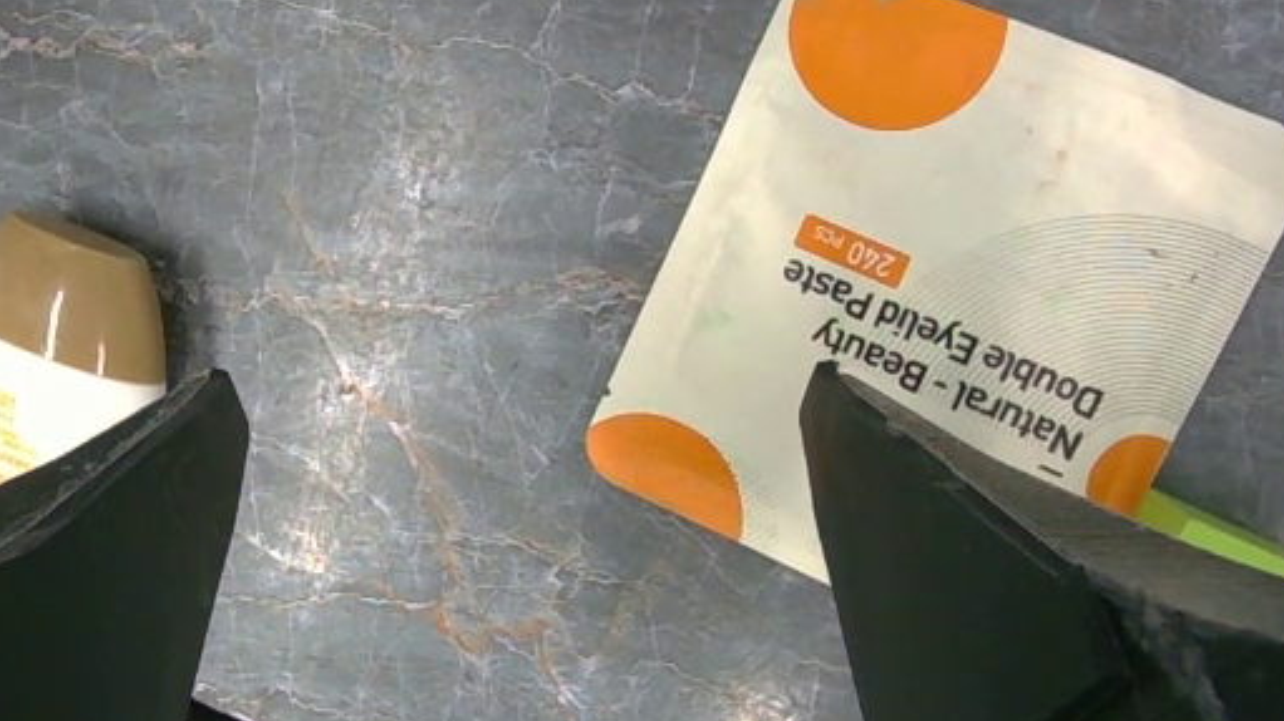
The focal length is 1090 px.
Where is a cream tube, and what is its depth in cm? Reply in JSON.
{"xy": [26, 373], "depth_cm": 22.7}
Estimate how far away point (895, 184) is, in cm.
20.8
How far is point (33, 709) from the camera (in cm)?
8.6
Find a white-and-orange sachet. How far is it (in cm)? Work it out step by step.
Location: (981, 272)
Edge pixels: (694, 193), (1187, 414)
Size in pixels = √((1187 - 694)² + (414 - 193)²) = 540 px
Physical size ≈ 9.9 cm
Distance = focal length × physical size / size in pixels = 1090 × 9.9 / 540 = 20.0 cm
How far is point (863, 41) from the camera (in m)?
0.209
